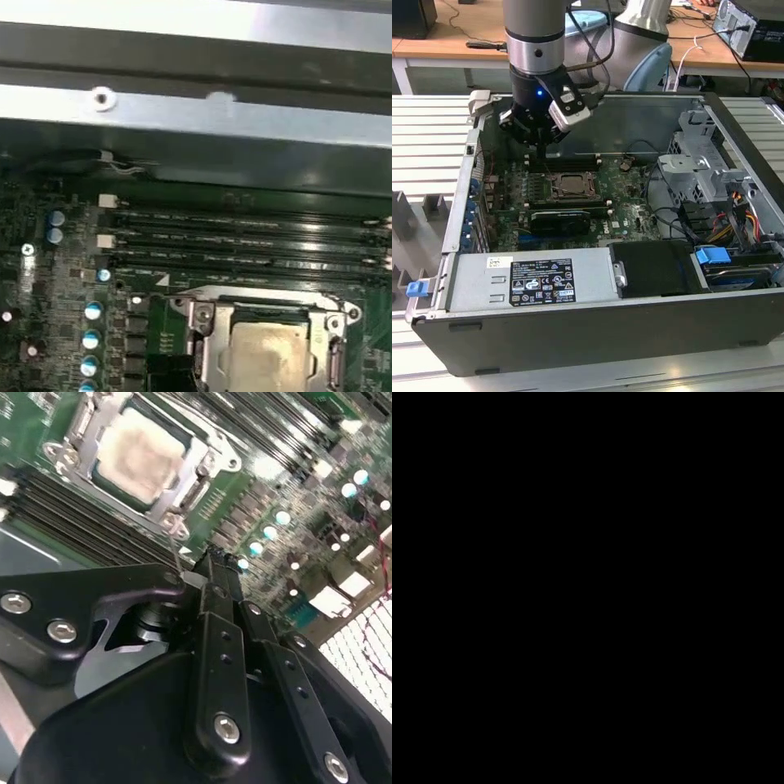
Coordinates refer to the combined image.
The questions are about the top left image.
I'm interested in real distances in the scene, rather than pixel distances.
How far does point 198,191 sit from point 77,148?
8.1cm

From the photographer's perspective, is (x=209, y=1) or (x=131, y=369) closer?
(x=131, y=369)

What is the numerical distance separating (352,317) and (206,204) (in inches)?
3.89

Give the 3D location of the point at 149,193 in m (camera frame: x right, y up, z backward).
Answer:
(-0.025, 0.001, -0.229)

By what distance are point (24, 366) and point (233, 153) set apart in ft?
0.51

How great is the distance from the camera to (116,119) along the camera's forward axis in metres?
0.08

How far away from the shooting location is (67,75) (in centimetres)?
8.1

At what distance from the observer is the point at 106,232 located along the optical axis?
21.4 cm

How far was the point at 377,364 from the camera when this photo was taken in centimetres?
23.9

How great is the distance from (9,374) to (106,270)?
0.08m

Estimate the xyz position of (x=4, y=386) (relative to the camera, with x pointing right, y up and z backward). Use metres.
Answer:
(-0.099, -0.099, -0.210)

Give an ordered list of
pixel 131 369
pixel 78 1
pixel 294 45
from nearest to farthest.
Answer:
pixel 294 45
pixel 131 369
pixel 78 1

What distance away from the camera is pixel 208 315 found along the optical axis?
0.725 feet

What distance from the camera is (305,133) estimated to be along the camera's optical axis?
8.7 cm

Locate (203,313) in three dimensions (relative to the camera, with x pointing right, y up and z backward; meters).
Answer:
(0.003, -0.061, -0.222)

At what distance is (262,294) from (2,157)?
5.79 inches

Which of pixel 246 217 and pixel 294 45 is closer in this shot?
pixel 294 45

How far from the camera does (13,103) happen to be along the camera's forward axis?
0.08 m

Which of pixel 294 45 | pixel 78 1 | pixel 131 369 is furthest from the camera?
pixel 78 1

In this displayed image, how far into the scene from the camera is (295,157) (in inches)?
6.46

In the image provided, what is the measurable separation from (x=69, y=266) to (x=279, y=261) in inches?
4.40

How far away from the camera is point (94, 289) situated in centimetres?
22.2

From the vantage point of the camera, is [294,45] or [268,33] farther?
[268,33]
